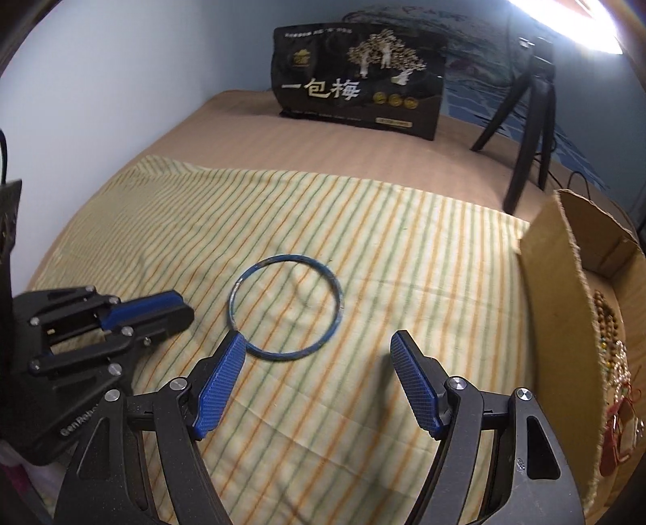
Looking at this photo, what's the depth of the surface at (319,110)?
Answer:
29.5 cm.
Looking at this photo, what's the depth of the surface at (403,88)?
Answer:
22.8 cm.
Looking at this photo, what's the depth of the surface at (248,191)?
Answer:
20.8 cm.
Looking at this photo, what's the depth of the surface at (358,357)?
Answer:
12.2 cm.
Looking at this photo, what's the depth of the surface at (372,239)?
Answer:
16.8 cm.
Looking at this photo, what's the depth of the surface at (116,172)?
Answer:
29.3 cm.
